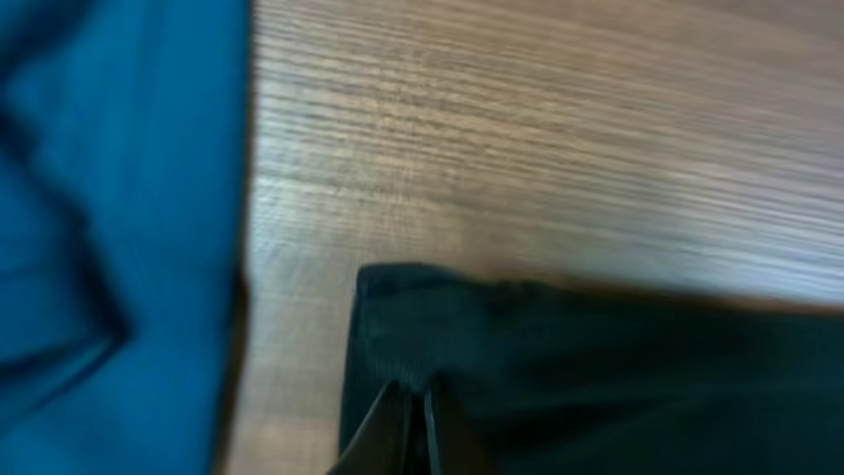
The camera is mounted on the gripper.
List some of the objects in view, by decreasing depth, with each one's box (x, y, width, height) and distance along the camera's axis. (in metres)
dark green cloth: [340, 265, 504, 210]; 0.130 m
blue cloth: [0, 0, 248, 475]; 0.107 m

